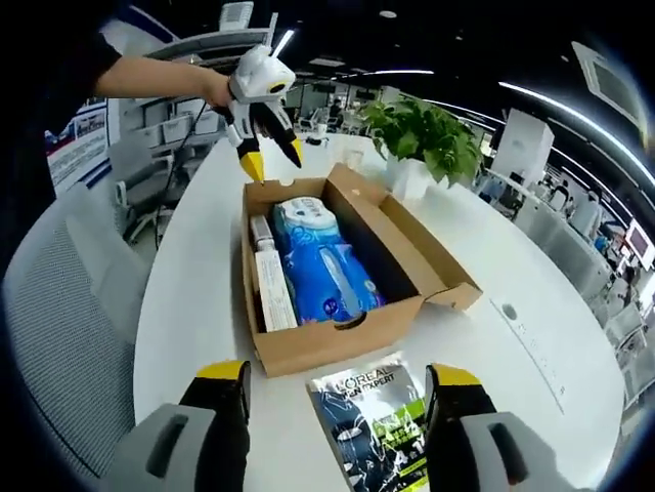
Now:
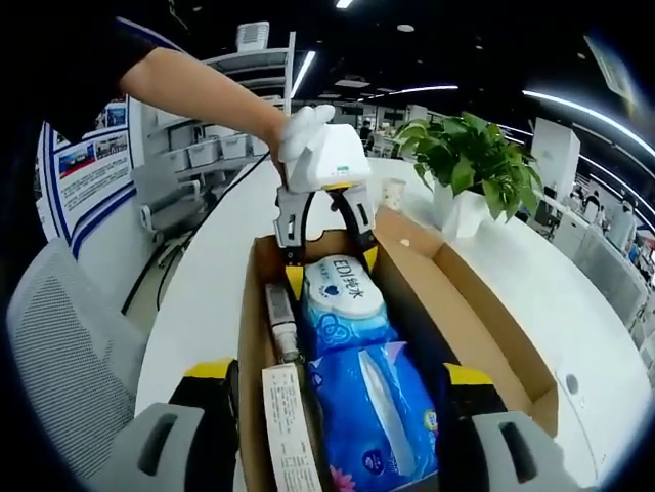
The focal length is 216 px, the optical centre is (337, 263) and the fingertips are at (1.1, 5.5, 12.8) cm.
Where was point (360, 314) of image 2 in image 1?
[320, 225]
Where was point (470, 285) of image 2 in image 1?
[409, 225]
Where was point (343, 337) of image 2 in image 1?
[308, 239]
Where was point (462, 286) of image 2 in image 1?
[402, 226]
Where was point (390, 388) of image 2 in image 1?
[342, 268]
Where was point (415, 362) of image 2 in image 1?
[358, 258]
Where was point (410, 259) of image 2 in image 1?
[359, 202]
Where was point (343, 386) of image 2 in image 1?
[309, 264]
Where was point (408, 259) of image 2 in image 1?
[358, 201]
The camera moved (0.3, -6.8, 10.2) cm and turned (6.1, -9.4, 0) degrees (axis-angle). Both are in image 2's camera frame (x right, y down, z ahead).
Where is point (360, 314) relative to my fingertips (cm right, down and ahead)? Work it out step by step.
In image 1: (320, 225)
Lens distortion: small
Corrected for the turn = (320, 225) rotated by (-6.1, 9.4, 0) degrees = (356, 248)
Shift in y = 248 − 314 = -66 px
Pixels from centre = 248 − 263 = -15 px
Depth = (focal length × move down − pixels from centre × move ahead) / shift = (216 × (-6.8) − (-15) × 10.2) / (-66) = (-1468.8 − (-153)) / (-66) = -1315.8 / (-66) = 19.9 cm
Right of the camera = (x − centre x) × depth / focal length = (360 − 337) × 19.9 / 216 = 2.1 cm
Down from the camera = (y − centre y) × depth / focal length = (314 − 263) × 19.9 / 216 = 4.7 cm
Offset = (right, down, depth) − fingertips = (2.1, 4.7, 19.9) − (1.1, 5.5, 12.8) = (1.0, -0.8, 7.1) cm
If I closed now, would that point be between the fingertips? no
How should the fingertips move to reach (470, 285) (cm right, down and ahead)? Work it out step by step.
In image 1: (409, 225)
Lens distortion: too large to triangulate
Estimated depth ≈ 28.1 cm
Right of the camera ≈ 20.0 cm
Down from the camera ≈ 3.3 cm
Offset = (right, down, depth) − fingertips = (20.0, 3.3, 28.1) − (1.1, 5.5, 12.8) = (18.9, -2.2, 15.3) cm
If I closed now, would that point be between the fingertips? no
